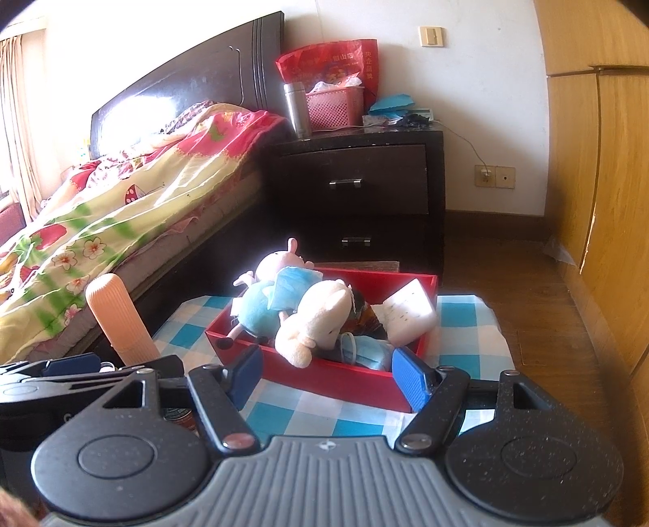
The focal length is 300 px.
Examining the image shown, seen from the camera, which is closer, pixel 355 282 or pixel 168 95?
pixel 355 282

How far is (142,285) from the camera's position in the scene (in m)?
0.528

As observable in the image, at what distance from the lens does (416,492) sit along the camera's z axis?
4.2 cm

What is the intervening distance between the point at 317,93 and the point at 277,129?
0.180 m

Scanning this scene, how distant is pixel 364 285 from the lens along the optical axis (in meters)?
0.455

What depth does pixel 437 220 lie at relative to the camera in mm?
784

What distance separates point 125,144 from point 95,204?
105.5cm

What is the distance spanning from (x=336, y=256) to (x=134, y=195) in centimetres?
64.1

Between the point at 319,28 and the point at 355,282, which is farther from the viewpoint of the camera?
the point at 319,28

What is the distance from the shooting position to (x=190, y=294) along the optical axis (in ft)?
2.099

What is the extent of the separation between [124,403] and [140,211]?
2.144ft

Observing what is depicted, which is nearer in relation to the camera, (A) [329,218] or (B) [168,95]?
(A) [329,218]

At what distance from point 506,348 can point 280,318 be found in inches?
11.90

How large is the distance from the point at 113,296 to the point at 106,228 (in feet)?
0.907

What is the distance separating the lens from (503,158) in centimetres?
93.9

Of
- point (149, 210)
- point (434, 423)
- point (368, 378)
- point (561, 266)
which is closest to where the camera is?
point (434, 423)

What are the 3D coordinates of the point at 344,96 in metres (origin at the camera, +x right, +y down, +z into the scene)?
(0.056, -0.586, 0.827)

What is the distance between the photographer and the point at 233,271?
79.1 centimetres

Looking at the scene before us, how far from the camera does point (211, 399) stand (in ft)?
0.239

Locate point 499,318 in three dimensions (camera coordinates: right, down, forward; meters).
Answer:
(0.482, 0.103, 0.748)

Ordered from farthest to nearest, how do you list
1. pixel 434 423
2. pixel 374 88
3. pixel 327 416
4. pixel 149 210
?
pixel 374 88
pixel 149 210
pixel 327 416
pixel 434 423

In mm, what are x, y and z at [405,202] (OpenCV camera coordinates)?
(211, -216, 784)

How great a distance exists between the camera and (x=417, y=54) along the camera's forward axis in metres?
0.830
